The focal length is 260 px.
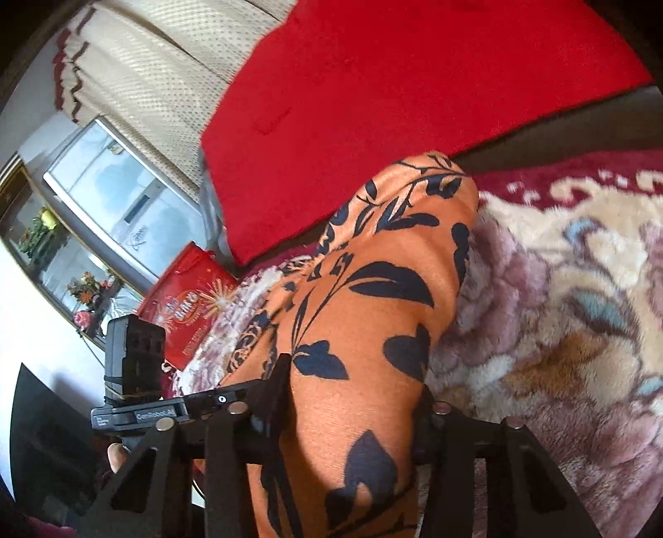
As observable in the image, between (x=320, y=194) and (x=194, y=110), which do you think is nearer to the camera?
(x=320, y=194)

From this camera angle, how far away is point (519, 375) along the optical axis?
10.5 centimetres

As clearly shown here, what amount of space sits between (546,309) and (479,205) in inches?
5.08

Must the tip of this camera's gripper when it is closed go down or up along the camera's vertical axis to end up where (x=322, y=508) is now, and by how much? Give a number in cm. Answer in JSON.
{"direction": "down", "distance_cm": 3.7}

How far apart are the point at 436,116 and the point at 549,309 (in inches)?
10.87

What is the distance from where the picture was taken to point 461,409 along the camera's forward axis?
118mm

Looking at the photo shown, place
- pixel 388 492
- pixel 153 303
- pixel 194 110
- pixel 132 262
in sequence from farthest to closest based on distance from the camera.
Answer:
pixel 132 262
pixel 194 110
pixel 153 303
pixel 388 492

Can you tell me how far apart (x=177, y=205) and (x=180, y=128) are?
0.440m

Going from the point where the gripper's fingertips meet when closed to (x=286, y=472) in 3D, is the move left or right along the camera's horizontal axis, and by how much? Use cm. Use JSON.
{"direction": "left", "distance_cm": 1.9}

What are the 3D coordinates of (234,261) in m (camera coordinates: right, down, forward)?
(-0.323, -0.095, 0.763)

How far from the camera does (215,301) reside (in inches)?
24.76

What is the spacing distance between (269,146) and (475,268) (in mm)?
511

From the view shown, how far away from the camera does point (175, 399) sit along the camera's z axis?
0.141 meters

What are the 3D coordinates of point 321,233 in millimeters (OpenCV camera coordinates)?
(-28, -112, 484)

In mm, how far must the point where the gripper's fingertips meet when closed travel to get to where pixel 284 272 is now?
335

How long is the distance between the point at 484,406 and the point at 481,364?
2.6 cm

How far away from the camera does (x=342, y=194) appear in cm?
41.4

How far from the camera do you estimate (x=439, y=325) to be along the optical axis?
9.8 centimetres

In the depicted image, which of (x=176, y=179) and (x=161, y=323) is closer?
(x=161, y=323)

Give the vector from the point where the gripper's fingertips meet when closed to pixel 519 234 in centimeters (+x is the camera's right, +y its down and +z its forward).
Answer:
(14.1, -8.1, 2.8)

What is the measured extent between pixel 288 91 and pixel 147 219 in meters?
1.081

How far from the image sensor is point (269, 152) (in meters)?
0.497

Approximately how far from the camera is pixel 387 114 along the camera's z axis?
0.299m

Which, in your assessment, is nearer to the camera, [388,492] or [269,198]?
[388,492]

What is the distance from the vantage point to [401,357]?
83 millimetres

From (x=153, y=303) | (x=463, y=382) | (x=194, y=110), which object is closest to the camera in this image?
(x=463, y=382)

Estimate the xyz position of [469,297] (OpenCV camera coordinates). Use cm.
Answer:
(9.3, 0.4, 16.0)
